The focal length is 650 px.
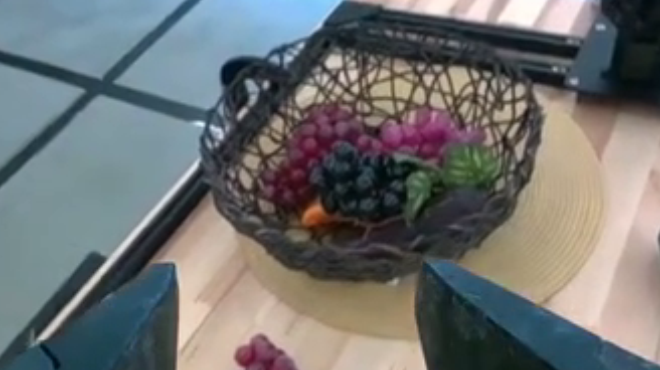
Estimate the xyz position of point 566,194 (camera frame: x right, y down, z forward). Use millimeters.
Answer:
(223, 9, 664)

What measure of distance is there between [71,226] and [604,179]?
158.8 cm

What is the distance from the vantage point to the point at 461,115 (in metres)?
0.70

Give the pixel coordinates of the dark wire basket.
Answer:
[379, 161]

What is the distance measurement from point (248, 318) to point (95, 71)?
2077 mm

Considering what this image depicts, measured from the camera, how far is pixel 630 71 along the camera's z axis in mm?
727

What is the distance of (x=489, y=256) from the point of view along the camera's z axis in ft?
2.05

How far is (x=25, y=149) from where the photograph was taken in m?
2.14

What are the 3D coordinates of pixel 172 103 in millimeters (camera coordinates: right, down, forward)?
(-556, -284, 2222)

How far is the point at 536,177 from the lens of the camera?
0.68 m

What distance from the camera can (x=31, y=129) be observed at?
2.21 m

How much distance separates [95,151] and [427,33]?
1.53 m

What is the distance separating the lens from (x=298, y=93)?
79.5cm

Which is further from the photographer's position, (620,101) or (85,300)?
(620,101)

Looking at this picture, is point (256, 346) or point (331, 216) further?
point (331, 216)

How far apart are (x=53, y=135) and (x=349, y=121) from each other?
1752mm

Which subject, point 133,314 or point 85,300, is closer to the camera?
point 133,314

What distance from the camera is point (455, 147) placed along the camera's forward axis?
0.64m
